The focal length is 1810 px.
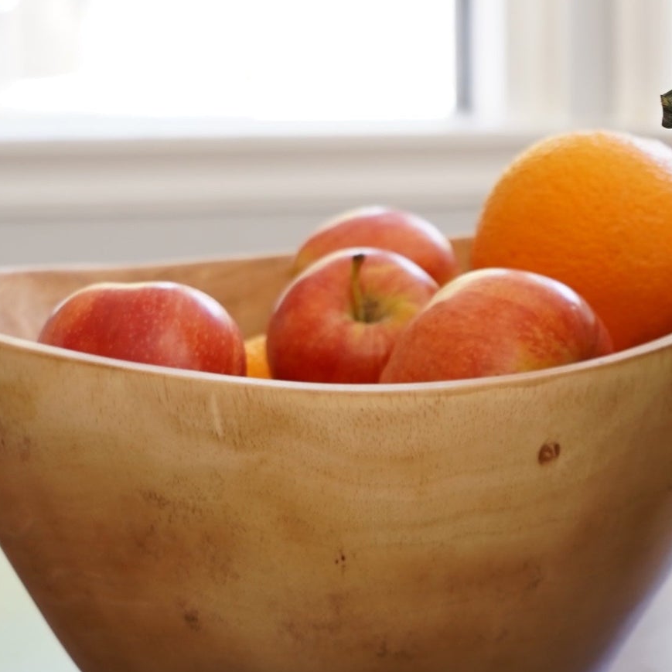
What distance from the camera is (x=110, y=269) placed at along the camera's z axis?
93 centimetres

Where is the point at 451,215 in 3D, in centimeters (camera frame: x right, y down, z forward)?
(19, -20, 307)

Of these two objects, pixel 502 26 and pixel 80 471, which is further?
pixel 502 26

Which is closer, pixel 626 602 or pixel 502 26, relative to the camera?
pixel 626 602

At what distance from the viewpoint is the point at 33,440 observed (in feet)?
2.10

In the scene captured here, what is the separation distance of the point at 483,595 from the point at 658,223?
0.24 m

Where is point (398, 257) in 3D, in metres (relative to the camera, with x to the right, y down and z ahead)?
(0.03, -0.03, 0.80)

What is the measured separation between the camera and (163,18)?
309 centimetres

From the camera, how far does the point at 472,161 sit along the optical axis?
121 inches

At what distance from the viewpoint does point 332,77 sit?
3.20 metres

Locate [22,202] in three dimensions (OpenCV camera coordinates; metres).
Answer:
(-0.50, -0.21, 2.90)

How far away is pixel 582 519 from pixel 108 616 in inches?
6.9

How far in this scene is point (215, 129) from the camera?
120 inches

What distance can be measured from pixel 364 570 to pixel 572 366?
0.10 meters

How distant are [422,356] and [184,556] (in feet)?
0.41

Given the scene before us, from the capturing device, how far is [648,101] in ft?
10.1

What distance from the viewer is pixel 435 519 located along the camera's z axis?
626mm

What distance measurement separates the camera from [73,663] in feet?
2.51

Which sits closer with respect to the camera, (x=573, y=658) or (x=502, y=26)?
(x=573, y=658)

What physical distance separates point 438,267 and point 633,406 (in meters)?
0.27

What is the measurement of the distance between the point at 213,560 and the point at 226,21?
8.45 ft
